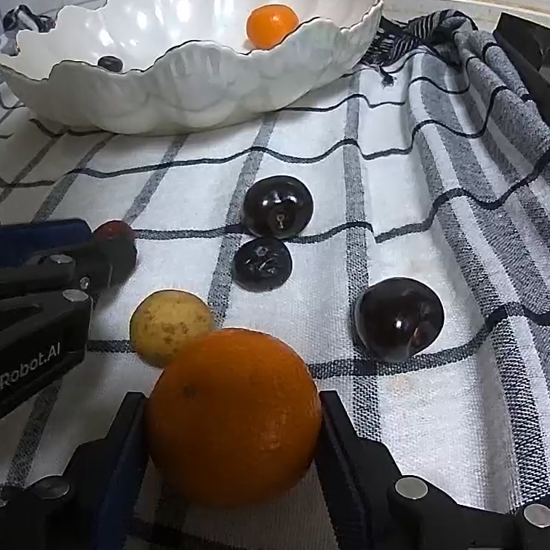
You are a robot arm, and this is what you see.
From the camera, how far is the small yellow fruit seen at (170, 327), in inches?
5.4 in
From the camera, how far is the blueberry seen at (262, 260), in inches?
6.5 in
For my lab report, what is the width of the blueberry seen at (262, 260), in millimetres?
22 mm
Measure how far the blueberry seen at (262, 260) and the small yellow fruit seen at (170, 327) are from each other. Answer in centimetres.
4.6 cm
